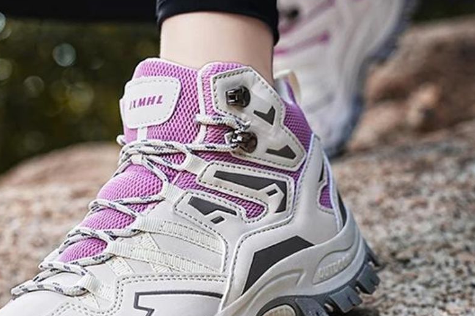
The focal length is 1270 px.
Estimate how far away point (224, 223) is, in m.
0.685
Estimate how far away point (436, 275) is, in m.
0.843
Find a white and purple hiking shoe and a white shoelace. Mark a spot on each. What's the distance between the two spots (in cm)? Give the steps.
White and purple hiking shoe: pixel (172, 256), depth ≈ 66.8 cm
White shoelace: pixel (139, 224), depth ≈ 66.7 cm
Gap across the image ≈ 2.4 cm
Depth gap = 66.8 − 66.7 = 0.1 cm
Straight-line distance = √(gap across the image² + depth gap²) = √(2.4² + 0.1²) = 2.4 cm
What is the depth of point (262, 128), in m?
0.703
